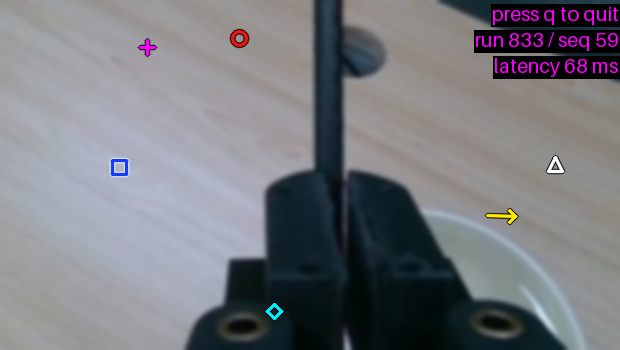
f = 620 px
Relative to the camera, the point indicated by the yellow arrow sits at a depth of 36.8 cm.
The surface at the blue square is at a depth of 35.2 cm.
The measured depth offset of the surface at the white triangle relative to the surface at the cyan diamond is 32.0 cm.
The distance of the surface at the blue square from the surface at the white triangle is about 26.4 cm.
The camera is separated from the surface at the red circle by 42.2 cm.
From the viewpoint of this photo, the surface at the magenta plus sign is 40.7 cm away.
